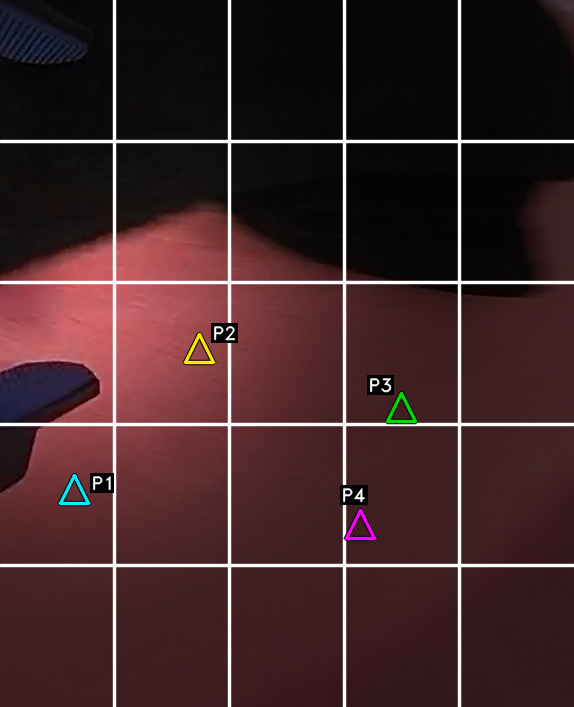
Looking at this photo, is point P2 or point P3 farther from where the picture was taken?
point P3

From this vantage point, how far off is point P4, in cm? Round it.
approx. 18 centimeters

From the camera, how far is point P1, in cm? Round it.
approx. 13 centimeters

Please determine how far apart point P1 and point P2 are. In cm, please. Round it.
approx. 5 centimeters

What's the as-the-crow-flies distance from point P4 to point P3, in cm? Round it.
approx. 4 centimeters

